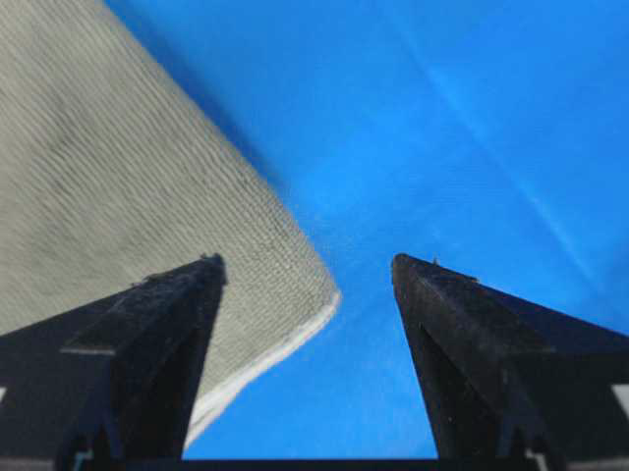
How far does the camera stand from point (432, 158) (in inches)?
10.84

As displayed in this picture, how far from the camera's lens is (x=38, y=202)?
0.225 meters

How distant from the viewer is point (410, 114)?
0.889 ft

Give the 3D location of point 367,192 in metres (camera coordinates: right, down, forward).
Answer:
(0.024, -0.022, 0.268)

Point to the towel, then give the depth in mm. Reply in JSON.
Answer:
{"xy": [118, 177], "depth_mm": 229}

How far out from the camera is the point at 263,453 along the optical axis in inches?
10.29

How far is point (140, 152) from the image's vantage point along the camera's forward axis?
0.229 meters

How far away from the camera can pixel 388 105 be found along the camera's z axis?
26.8cm

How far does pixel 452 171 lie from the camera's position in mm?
278

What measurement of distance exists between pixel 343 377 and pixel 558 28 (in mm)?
183

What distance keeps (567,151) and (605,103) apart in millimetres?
31

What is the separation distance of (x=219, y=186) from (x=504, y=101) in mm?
136

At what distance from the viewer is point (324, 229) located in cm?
26.3

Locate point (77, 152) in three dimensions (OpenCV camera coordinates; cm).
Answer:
(-8.2, -3.3, 22.5)

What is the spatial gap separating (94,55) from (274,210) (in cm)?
8.4
